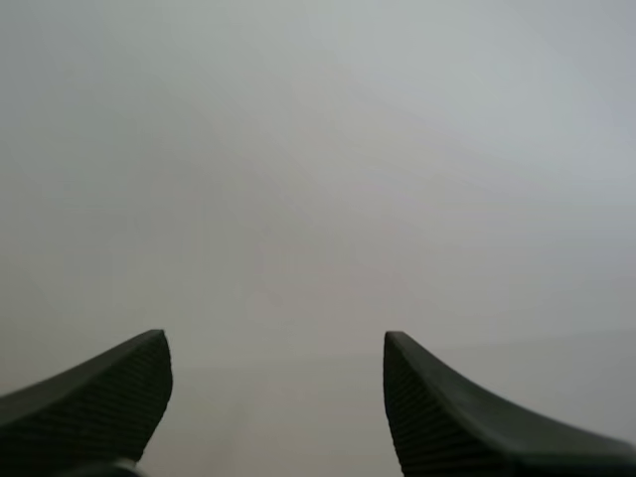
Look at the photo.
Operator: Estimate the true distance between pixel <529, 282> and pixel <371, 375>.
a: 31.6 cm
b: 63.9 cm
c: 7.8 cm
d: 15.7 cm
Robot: d
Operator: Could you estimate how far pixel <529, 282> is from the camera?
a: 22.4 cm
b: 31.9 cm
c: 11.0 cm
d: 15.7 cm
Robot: b
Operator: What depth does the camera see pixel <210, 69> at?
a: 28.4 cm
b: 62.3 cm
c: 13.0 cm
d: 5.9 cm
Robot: a
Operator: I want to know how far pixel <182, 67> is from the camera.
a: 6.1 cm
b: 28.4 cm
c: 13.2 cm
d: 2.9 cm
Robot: b
